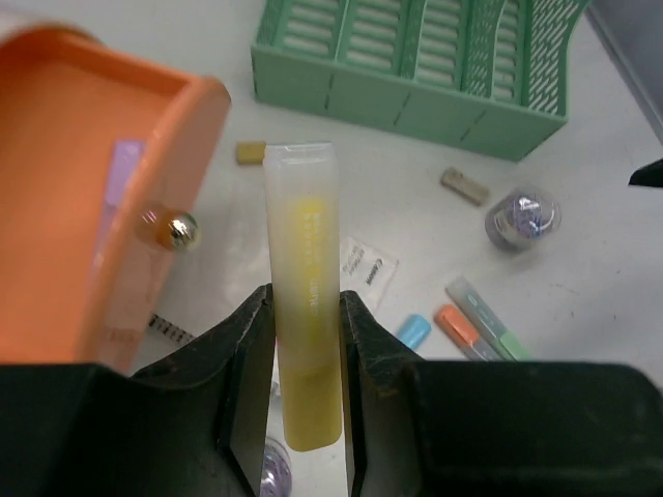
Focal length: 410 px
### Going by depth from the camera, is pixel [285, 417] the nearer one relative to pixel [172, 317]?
Yep.

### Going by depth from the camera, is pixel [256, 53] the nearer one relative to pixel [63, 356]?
Nope.

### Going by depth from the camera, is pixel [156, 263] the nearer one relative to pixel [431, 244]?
Yep.

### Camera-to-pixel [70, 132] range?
~247mm.

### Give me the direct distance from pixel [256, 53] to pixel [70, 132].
~208mm.

